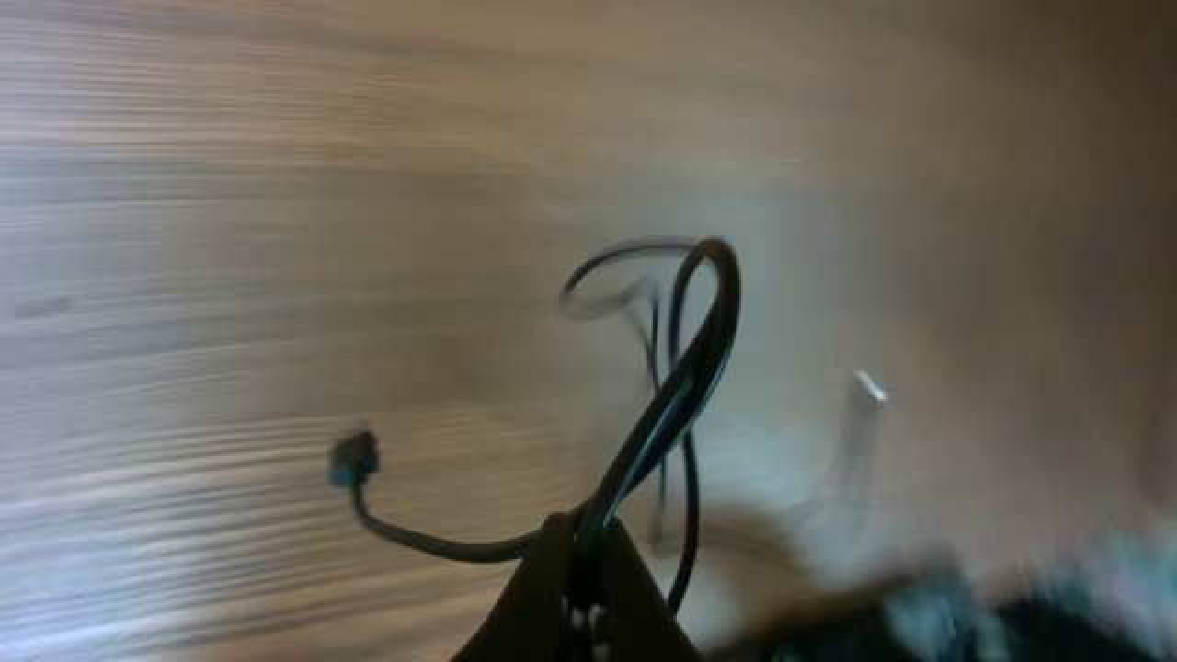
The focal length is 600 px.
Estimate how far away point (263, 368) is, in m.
0.281
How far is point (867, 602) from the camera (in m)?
0.514
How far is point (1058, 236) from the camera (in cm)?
52.0
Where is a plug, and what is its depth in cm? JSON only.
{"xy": [354, 451], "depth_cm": 30.6}
